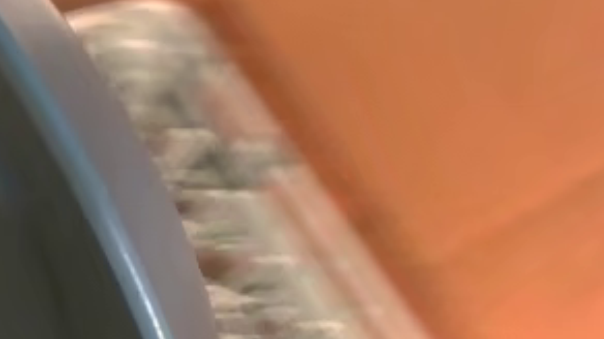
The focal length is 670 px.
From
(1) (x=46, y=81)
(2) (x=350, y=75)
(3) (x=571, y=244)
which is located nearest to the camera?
(1) (x=46, y=81)

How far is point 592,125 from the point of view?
525mm

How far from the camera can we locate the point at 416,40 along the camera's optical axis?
1.926 feet

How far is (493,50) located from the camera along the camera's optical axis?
1.803ft

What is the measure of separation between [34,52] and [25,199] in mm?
47

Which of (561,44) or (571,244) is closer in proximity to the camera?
(561,44)

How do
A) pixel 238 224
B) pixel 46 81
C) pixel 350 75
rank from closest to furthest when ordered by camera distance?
pixel 46 81 → pixel 238 224 → pixel 350 75

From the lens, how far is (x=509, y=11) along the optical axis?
0.529 m

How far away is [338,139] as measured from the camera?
683 millimetres

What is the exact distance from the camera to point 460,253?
64.2cm

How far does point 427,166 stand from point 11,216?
0.546 m

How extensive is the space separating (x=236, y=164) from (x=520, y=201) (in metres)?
0.242

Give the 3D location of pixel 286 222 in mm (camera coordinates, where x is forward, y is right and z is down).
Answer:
(515, -14, 40)

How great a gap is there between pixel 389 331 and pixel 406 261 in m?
0.159

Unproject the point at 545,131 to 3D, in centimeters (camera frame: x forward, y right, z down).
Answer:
(54.8, 18.5, -3.0)

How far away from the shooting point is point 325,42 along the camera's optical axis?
0.649m

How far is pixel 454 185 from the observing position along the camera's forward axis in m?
0.618

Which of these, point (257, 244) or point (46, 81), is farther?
point (257, 244)

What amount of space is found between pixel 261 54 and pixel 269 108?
0.222 feet

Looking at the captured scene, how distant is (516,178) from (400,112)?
0.114 metres

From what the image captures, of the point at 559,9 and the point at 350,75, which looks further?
the point at 350,75

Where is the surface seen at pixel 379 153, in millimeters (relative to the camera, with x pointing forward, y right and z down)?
(658, 71, -15)

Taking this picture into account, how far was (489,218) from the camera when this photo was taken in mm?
611
